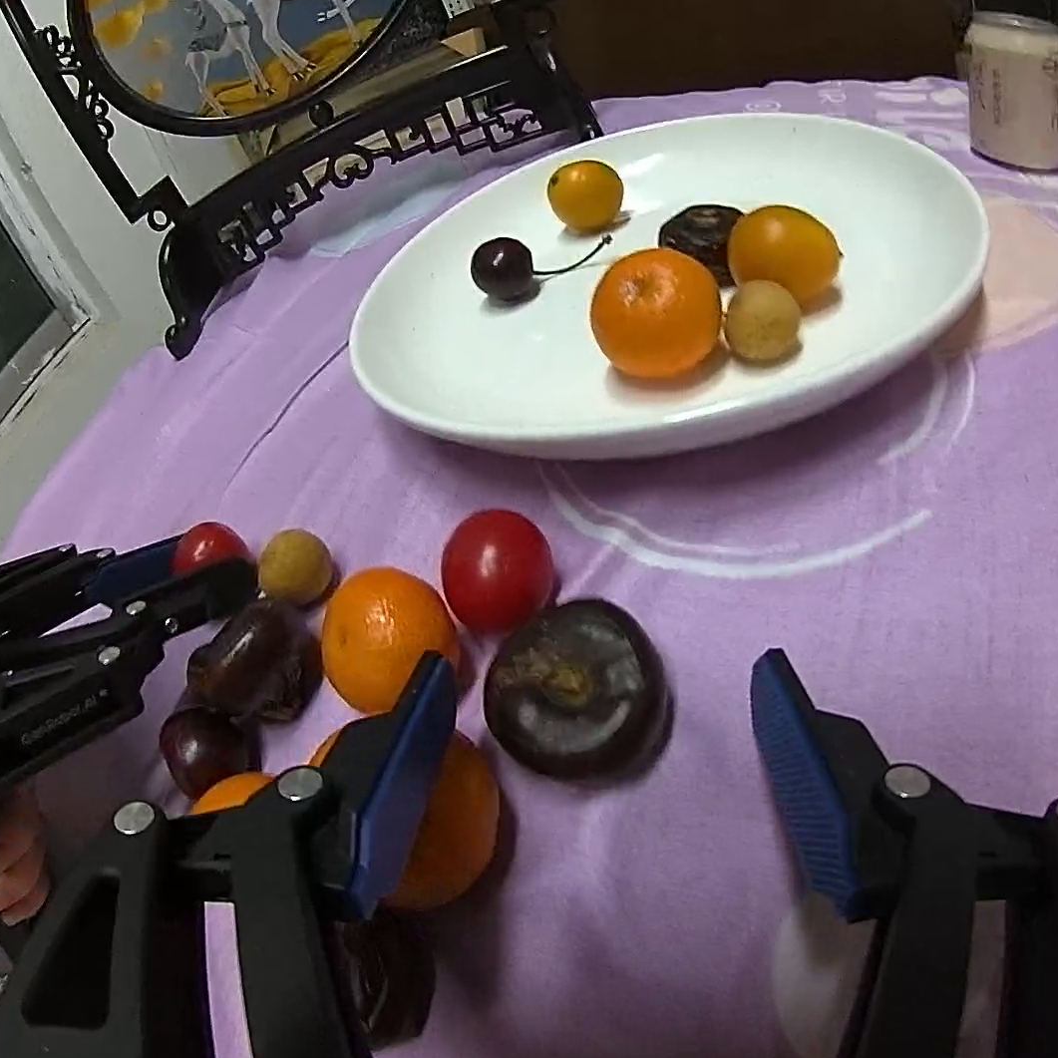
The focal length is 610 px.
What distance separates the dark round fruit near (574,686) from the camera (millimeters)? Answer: 124 mm
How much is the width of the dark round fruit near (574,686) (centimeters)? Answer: 3.9 cm
